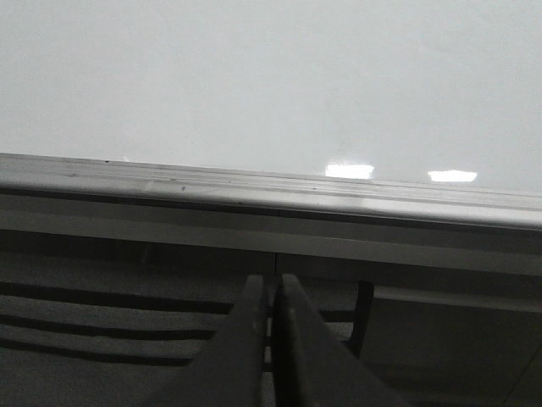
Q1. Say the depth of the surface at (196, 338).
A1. 0.367 meters.

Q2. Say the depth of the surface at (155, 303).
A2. 0.344 meters.

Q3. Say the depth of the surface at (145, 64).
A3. 0.251 meters.

